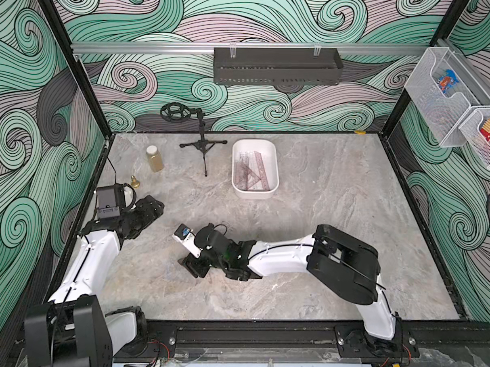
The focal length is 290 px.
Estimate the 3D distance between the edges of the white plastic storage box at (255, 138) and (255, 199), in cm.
23.5
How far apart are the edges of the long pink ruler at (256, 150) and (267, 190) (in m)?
0.18
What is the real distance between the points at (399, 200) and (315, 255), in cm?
68.4
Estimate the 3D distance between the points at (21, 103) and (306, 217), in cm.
90.5
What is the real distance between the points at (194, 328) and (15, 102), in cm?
75.3
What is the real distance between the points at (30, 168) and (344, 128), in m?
1.15
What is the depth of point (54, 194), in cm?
92.1
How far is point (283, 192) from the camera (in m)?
1.05
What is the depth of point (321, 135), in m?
1.25
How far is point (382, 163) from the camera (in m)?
1.14
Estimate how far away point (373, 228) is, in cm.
95.9
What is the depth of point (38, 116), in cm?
84.8
